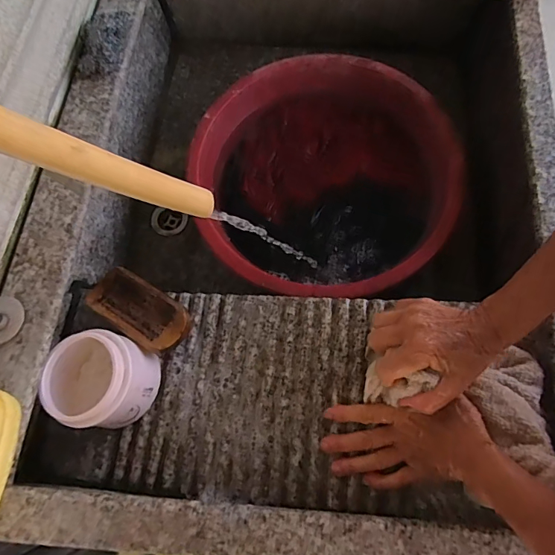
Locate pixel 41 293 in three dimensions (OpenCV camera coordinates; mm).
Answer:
(-241, 15, 458)

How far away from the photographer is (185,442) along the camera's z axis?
48.4cm

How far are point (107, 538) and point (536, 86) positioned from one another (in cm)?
64.6

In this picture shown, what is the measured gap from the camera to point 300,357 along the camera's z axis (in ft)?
1.578

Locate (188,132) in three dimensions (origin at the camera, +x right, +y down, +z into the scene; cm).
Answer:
(-15.5, -25.7, 74.9)

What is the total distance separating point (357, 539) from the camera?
367 millimetres

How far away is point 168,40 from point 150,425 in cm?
65.5

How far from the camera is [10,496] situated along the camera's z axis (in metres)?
0.405

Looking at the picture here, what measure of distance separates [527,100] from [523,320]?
293 millimetres

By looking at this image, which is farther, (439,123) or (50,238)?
(439,123)

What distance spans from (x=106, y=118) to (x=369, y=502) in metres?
0.514

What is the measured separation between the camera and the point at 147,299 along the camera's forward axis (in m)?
0.512

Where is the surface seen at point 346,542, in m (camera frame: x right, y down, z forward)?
(0.059, 0.221, 0.367)

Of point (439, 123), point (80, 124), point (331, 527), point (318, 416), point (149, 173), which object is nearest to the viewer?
point (149, 173)

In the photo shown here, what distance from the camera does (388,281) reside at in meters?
0.522

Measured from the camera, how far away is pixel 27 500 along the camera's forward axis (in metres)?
0.402

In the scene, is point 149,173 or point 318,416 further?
point 318,416

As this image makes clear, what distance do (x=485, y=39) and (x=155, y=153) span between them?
593 mm

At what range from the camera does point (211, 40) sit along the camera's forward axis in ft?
2.643

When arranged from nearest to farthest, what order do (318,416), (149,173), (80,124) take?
(149,173)
(318,416)
(80,124)

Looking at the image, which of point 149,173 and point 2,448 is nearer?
point 149,173

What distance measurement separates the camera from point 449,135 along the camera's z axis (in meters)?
0.589

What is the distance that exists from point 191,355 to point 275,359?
10.1cm
